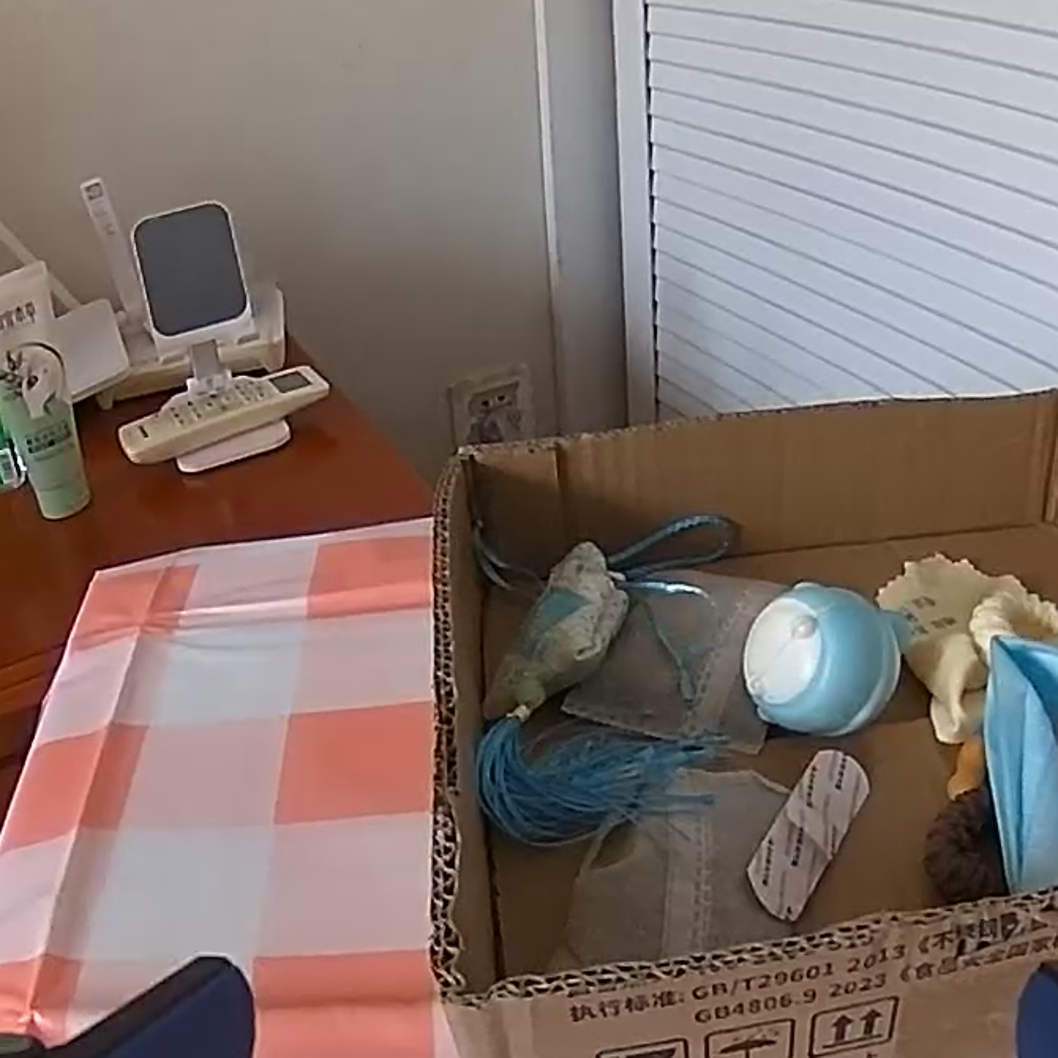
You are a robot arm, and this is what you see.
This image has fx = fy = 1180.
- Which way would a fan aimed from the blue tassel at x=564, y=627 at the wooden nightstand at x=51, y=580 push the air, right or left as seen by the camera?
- Left
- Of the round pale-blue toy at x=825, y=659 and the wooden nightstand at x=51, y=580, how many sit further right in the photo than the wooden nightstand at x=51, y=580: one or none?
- One
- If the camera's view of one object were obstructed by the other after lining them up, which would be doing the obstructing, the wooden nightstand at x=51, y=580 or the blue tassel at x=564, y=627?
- The blue tassel
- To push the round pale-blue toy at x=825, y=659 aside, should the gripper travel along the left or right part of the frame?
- Right
